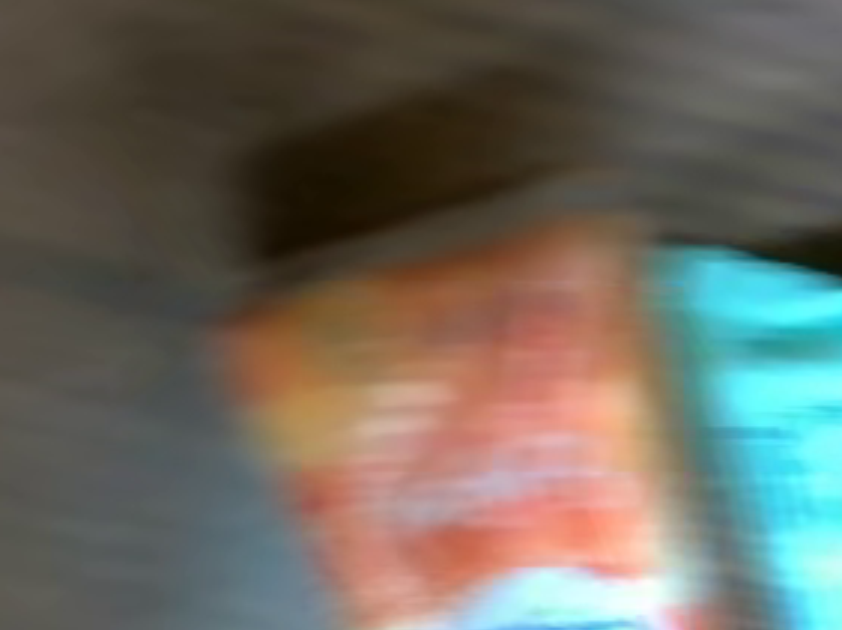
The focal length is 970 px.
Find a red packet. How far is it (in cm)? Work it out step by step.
Position in the image: (443, 377)
Edge pixels: (302, 520), (671, 446)
Size in the image = √((671 − 302)² + (520 − 446)²) = 376 px
Real size ≈ 4.9 cm
Distance from the camera = focal length × real size / size in the image = 970 × 4.9 / 376 = 12.6 cm
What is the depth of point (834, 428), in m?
0.131
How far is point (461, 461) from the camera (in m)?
0.126
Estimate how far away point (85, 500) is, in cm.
17.1
